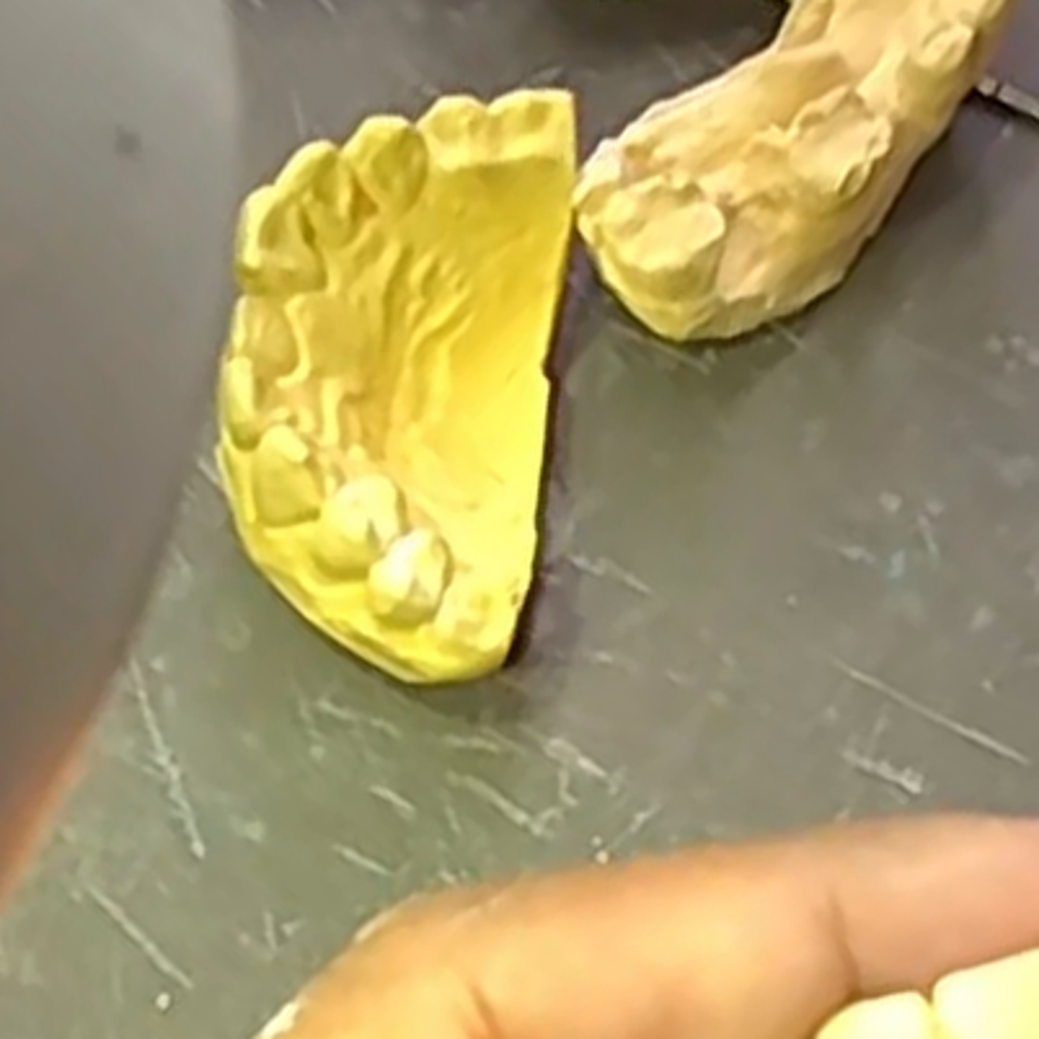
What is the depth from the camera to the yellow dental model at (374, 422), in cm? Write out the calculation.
Opposite edges: (461, 95), (400, 681)
Physical size across the view ≈ 5.7 cm
Size in the image = sqrt((461 - 400)^2 + (681 - 95)^2) = 589 px
Focal length ≈ 1840 px
Depth = focal length * physical size / size in the image = 1840 * 5.7 / 589 = 17.8 cm
